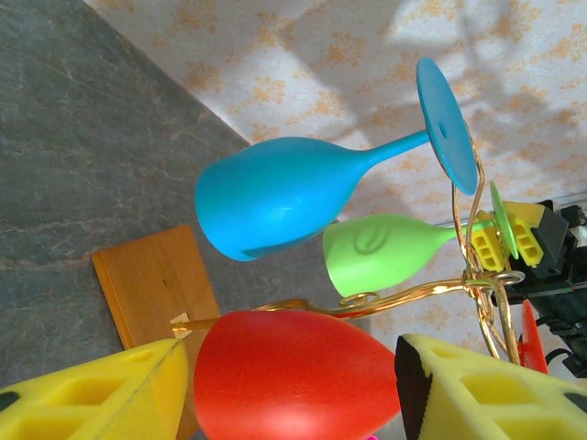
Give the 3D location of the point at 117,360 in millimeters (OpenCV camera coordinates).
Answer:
(-37, 30, 78)

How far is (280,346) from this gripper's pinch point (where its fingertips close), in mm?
101

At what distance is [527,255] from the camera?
33.1cm

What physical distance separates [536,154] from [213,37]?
0.577 meters

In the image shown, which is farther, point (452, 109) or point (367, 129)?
point (367, 129)

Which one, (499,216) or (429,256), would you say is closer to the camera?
(499,216)

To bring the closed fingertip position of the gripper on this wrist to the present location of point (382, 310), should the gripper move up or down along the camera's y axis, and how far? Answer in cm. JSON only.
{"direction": "down", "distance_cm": 3.0}

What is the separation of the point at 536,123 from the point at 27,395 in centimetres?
69.5

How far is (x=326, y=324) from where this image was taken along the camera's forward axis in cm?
19.7

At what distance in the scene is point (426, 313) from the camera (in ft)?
2.744

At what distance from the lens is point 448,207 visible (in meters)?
0.810

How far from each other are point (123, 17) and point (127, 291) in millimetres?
325

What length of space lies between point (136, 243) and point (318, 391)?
0.882 feet

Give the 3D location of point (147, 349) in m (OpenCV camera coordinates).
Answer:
(-0.033, 0.030, 0.085)

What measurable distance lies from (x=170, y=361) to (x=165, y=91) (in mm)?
477

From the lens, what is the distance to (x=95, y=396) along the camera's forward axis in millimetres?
74

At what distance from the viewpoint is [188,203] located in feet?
1.557

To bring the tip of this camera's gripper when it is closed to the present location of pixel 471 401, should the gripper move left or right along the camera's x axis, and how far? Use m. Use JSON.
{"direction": "right", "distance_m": 0.030}

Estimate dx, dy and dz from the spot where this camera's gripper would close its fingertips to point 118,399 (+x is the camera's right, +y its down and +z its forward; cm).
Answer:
(-3.1, -0.3, -3.0)

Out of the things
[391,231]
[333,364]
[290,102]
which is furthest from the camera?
[290,102]

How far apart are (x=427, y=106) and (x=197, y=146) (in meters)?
0.405

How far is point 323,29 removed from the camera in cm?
44.0

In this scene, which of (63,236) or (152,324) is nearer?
(63,236)

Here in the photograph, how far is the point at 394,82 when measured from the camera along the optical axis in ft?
1.667

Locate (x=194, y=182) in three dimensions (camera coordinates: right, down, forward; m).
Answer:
(-0.129, -0.052, 0.493)

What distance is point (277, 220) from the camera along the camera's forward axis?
0.755ft

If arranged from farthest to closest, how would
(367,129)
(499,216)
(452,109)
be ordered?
1. (367,129)
2. (499,216)
3. (452,109)
